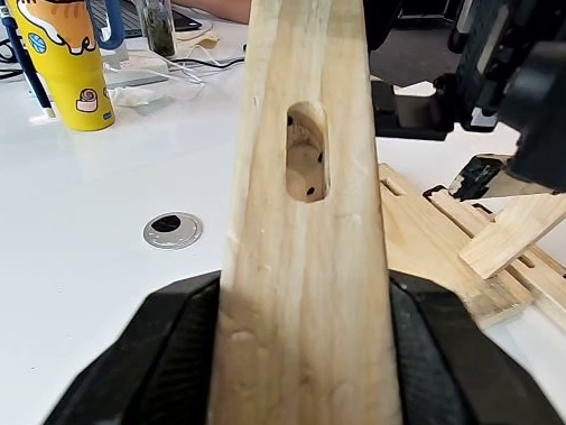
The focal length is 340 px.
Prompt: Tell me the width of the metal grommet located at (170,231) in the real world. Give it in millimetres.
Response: ~59 millimetres

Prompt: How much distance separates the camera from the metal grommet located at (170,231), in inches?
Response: ~14.2 inches

